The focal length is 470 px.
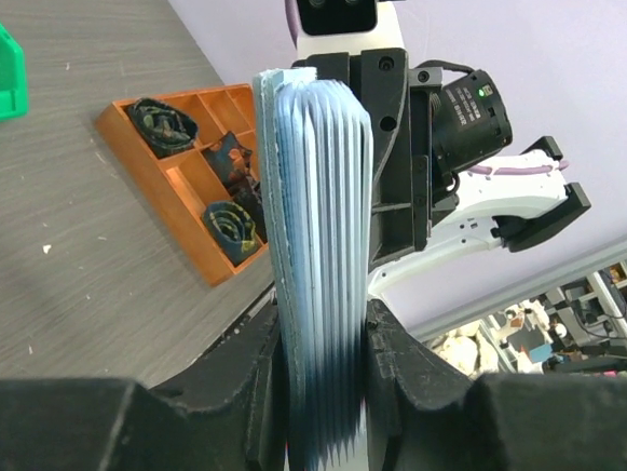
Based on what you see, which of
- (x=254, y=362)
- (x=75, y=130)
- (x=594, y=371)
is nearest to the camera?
(x=254, y=362)

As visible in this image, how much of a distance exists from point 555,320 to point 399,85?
133.1 centimetres

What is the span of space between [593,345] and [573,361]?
446 mm

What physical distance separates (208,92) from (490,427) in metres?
0.778

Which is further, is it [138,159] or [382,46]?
[138,159]

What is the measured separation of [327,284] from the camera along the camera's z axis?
0.096 meters

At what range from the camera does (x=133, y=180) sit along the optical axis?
608 mm

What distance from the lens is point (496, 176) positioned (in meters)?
0.436

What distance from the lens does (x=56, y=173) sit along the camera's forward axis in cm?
52.7

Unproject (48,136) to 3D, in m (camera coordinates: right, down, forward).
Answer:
(-0.300, -0.112, 0.540)

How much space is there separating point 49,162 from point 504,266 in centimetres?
75.3

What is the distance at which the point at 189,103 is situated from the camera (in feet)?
2.349

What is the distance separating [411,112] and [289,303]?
184 millimetres

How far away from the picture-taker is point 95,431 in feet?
0.110

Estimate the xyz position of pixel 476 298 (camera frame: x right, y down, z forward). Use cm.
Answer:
(32.6, 12.6, 91.4)

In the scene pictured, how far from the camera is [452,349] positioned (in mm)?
950

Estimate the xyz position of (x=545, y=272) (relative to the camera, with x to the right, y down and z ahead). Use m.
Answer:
(0.429, 0.069, 0.839)

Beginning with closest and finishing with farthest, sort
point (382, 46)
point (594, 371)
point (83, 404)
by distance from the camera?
1. point (83, 404)
2. point (382, 46)
3. point (594, 371)

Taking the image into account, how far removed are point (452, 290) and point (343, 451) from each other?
862 millimetres

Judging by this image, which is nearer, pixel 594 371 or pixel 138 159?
pixel 138 159

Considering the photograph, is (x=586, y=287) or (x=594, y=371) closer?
(x=586, y=287)

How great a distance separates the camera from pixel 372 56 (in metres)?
0.222

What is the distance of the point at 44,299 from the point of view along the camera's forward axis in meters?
0.451
